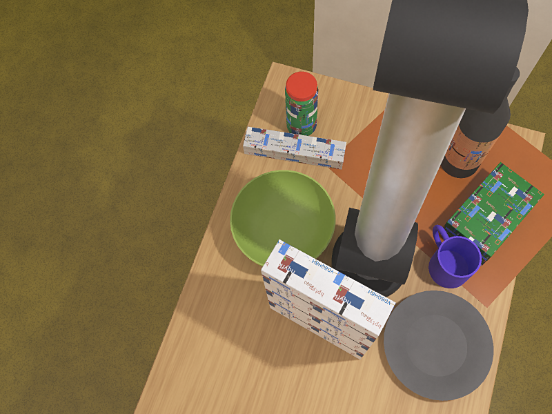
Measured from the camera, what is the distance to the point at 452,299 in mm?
1049

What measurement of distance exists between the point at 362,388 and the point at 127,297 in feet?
3.68

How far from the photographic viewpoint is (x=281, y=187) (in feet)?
3.70

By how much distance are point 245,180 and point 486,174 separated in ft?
1.52

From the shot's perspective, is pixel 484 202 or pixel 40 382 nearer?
pixel 484 202

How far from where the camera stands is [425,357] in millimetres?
1029

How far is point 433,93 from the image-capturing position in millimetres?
546

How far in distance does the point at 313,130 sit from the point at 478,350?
50.7 cm

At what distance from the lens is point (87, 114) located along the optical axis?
2197mm

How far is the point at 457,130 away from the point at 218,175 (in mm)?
1177

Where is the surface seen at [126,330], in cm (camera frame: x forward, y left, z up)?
(190.9, 47.6, -39.5)

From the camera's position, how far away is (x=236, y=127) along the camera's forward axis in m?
2.15

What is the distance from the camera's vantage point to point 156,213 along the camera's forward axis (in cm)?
204.7

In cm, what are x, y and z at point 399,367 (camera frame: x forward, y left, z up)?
(101.4, -20.9, -27.2)

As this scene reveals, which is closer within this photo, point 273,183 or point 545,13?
point 273,183

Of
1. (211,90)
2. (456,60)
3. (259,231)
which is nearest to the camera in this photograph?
(456,60)

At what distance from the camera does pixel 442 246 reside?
3.452 ft
